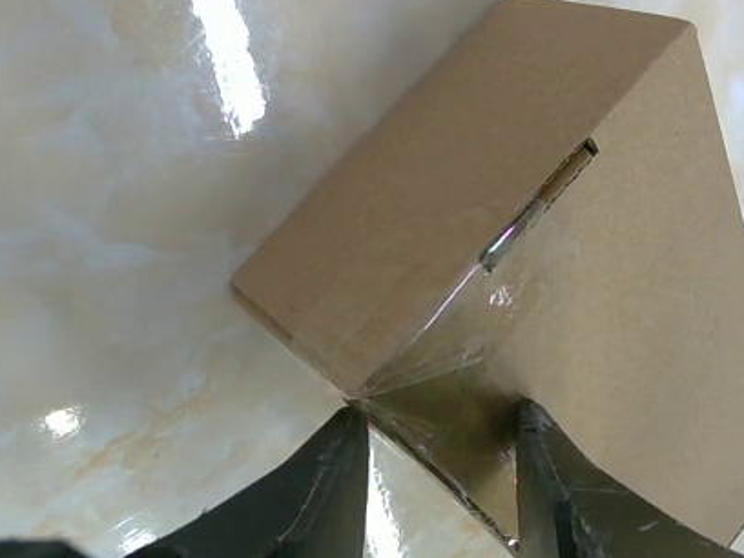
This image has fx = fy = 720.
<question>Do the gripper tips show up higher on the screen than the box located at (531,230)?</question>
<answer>no</answer>
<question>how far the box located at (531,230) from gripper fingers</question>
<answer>5 cm</answer>
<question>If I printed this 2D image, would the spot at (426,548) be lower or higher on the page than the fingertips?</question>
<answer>lower</answer>
